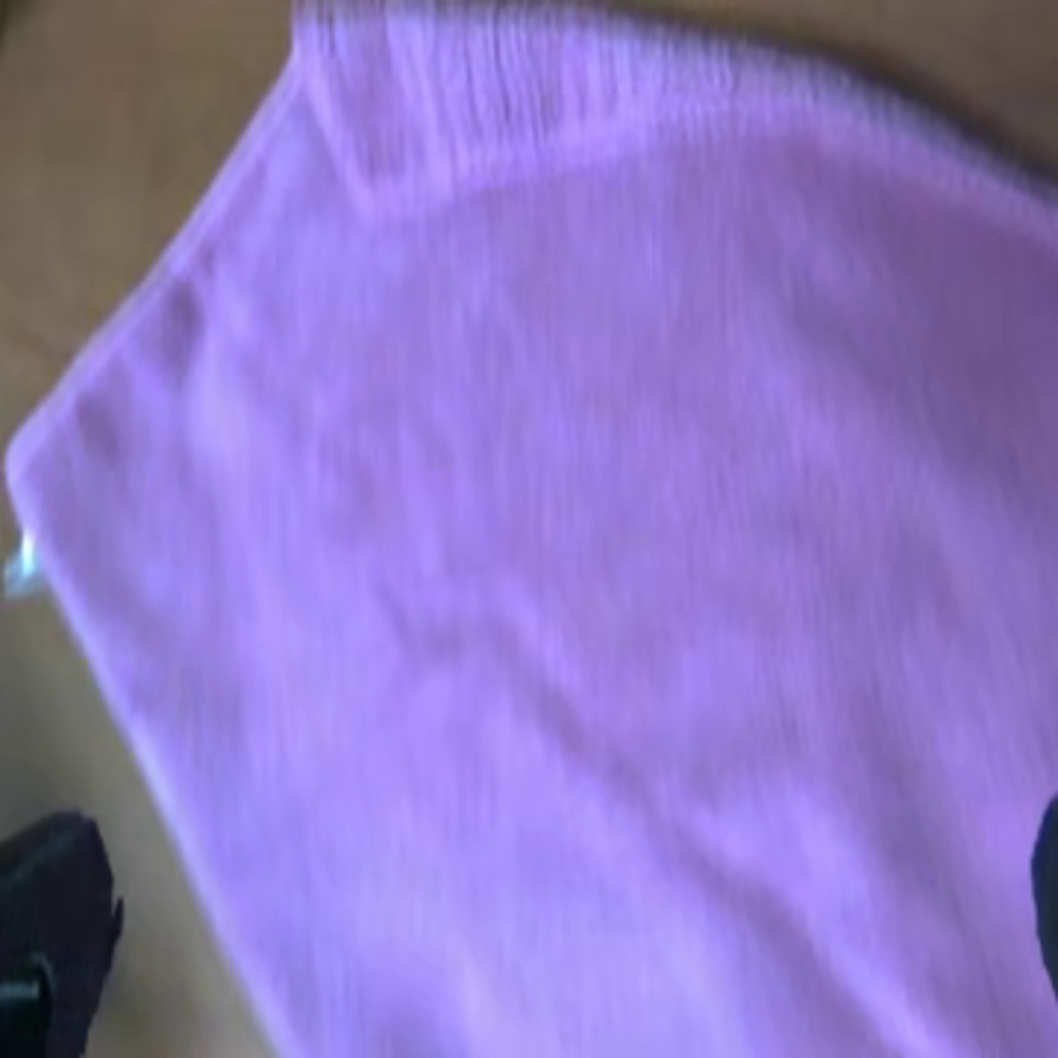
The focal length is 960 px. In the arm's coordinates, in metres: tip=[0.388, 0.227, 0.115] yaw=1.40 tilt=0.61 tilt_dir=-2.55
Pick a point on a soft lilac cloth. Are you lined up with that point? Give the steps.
Soft lilac cloth: pixel (680, 504)
Going straight down, the gripper lands at: (804, 687)
Error right in the picture ≈ -0.027 m
Error up in the picture ≈ 0.040 m
Picture right, in the arm's axes = (cos(yaw), sin(yaw)) = (cos(1.40), sin(1.40)) = (0.170, 0.985)
Picture up, in the arm's axes = (-sin(yaw), cos(yaw)) = (-0.985, 0.170)
Move = error right × picture right + error up × picture up = -0.027 × (0.170, 0.985) + 0.040 × (-0.985, 0.170) = (-0.044, -0.020) m
Target = tip + move = (0.388, 0.227) + (-0.044, -0.020) = (0.344, 0.207) m
Distance to move = √((-0.044)² + (-0.020)²) = 0.048 m
Lined up (within 0.02 m)? 0.048 ≥ 0.02, so no
